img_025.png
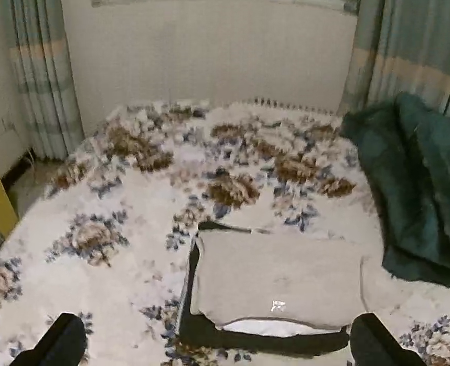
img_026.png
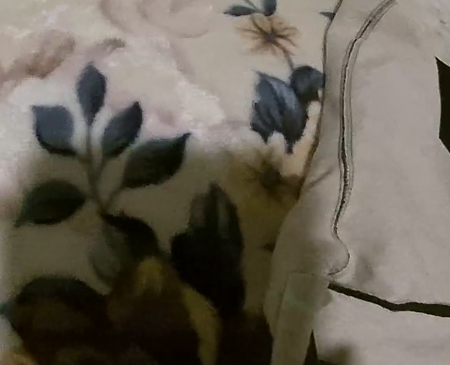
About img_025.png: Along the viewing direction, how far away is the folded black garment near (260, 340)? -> 497 mm
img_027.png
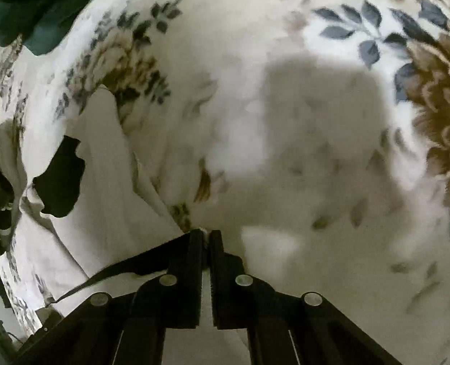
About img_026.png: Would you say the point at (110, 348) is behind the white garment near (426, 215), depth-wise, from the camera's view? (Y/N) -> N
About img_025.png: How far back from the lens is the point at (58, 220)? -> 859 mm
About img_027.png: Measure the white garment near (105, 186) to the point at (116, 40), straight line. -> 206 mm
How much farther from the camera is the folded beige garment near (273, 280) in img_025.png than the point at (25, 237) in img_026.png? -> 409 mm
